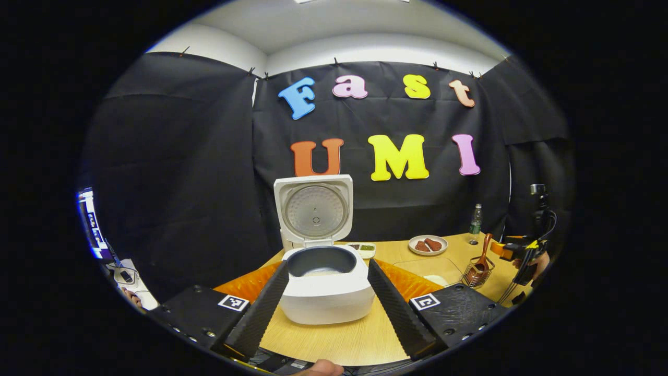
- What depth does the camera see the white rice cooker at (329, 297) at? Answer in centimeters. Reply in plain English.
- In this image, the depth of the white rice cooker at (329, 297) is roughly 24.1 centimeters.
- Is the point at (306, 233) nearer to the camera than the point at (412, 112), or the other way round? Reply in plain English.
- In the comparison between the point at (412, 112) and the point at (306, 233), the closer to the camera is the point at (306, 233).
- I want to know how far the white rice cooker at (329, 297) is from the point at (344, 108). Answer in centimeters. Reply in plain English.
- The Euclidean distance from the white rice cooker at (329, 297) to the point at (344, 108) measures 103.3 centimeters.
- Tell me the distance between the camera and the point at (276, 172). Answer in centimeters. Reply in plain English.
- In this image, the depth of the point at (276, 172) is roughly 95.6 centimeters.
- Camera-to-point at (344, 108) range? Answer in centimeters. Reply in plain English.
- From where the picture was taken, the point at (344, 108) is about 90.1 centimeters away.
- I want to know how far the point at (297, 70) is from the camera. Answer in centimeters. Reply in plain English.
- Seen from the camera, the point at (297, 70) lies at a depth of 87.9 centimeters.
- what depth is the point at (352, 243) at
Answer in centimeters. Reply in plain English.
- The point at (352, 243) lies at roughly 79.8 centimeters from the camera.
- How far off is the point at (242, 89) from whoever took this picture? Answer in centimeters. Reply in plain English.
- The distance from the camera to the point at (242, 89) comes out to 79.3 centimeters.
